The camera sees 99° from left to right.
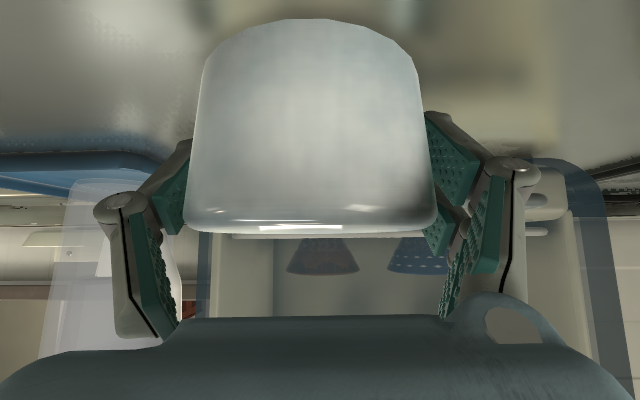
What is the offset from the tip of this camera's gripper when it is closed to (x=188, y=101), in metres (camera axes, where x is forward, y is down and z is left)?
(0.023, -0.038, 0.069)

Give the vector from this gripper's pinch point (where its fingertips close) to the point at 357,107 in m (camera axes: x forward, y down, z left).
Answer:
(-0.053, -0.009, -0.014)

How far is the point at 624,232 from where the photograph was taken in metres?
0.552

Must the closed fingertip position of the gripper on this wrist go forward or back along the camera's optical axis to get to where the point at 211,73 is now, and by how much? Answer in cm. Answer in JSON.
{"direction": "back", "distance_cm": 3.8}

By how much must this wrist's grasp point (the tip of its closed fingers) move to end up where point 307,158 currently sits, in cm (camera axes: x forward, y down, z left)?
(-5.8, 0.6, -0.1)

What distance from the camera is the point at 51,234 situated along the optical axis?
0.504 meters

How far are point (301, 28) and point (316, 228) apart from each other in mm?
61

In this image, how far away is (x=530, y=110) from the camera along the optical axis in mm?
167

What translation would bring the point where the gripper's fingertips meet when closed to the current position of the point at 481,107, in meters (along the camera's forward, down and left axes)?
(0.033, -0.038, -0.099)

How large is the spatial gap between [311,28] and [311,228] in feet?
0.198

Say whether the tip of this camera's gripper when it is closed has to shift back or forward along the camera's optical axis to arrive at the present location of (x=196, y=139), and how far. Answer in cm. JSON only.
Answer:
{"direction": "back", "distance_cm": 3.8}

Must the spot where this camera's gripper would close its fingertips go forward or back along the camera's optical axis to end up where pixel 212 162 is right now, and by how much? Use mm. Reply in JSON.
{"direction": "back", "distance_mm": 50}

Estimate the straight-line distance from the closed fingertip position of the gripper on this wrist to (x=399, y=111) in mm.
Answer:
55

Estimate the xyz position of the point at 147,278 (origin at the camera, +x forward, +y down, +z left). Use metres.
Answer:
(0.065, 0.019, 0.041)

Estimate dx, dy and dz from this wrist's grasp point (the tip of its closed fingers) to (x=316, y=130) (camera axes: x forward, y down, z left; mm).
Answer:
(-57, -2, -3)

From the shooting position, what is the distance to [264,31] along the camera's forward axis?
0.267 feet

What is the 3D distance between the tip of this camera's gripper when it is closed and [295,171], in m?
0.060

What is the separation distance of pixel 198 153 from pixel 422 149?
2.85 inches

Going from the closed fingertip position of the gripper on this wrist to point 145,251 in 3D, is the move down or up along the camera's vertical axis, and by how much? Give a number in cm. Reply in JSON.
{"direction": "down", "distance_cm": 3.0}

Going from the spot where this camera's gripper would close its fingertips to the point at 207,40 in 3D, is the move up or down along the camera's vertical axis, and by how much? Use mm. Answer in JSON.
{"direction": "up", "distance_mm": 45}
